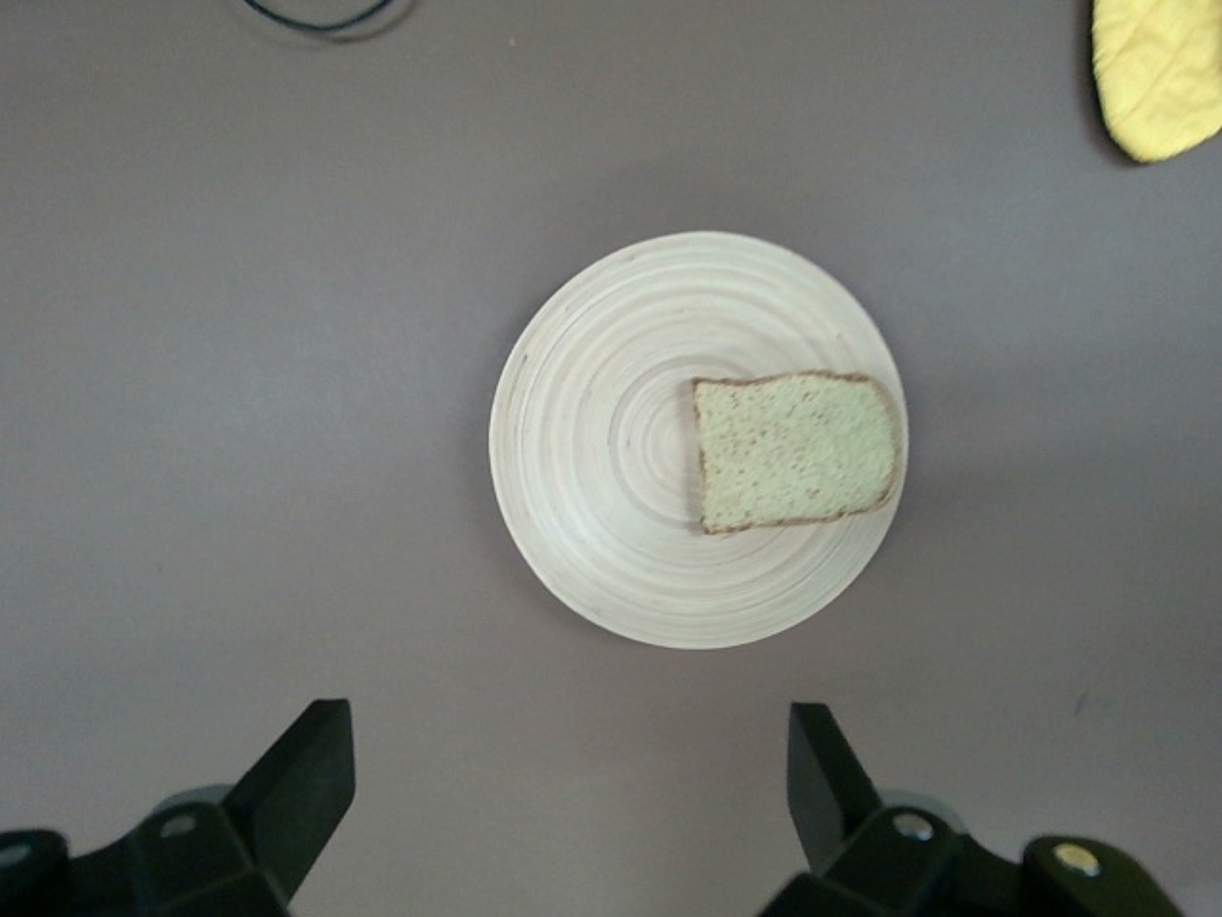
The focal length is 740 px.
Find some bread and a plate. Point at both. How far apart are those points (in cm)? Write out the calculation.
Bread: at (799, 447), depth ~ 53.5 cm
Plate: at (592, 430), depth ~ 55.8 cm
Offset across the image ~ 15.0 cm
Depth offset = 55.8 - 53.5 = 2.3 cm
Total distance = sqrt(offset across the image**2 + depth offset**2) = sqrt(15.0**2 + 2.3**2) = 15.2 cm
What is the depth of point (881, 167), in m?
0.55
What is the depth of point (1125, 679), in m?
0.59
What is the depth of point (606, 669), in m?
0.60
